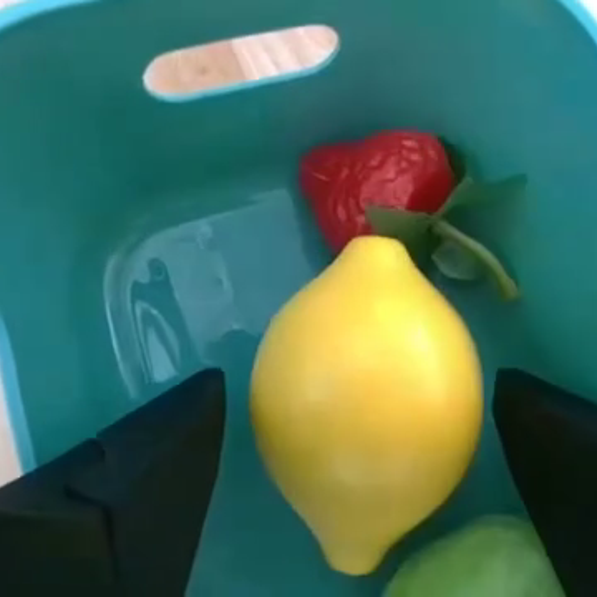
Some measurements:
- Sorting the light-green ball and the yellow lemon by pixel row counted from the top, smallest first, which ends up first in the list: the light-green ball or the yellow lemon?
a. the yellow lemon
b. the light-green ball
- a
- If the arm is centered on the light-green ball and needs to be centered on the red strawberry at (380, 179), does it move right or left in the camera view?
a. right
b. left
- b
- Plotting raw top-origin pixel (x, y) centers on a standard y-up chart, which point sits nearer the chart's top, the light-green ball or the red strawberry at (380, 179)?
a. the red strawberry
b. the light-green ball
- b
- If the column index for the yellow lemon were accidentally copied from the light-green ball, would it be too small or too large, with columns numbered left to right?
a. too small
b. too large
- b
